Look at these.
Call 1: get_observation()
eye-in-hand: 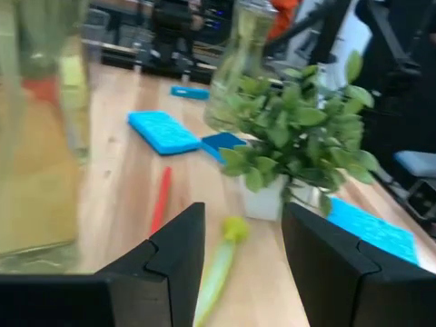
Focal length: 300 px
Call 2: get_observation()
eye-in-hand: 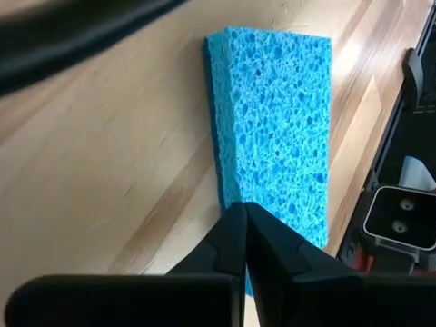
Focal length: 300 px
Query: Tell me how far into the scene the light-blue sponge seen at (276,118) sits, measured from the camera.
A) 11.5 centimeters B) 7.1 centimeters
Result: A)
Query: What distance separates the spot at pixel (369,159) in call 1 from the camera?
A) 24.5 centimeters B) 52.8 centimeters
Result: A)
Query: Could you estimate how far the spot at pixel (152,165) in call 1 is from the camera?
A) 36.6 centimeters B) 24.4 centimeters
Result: A)
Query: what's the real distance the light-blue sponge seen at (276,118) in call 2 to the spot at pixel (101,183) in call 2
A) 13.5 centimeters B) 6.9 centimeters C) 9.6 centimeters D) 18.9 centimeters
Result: B)
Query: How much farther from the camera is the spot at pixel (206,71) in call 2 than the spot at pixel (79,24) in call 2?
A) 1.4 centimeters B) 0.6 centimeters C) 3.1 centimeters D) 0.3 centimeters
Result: C)
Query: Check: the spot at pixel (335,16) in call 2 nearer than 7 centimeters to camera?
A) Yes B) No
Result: B)
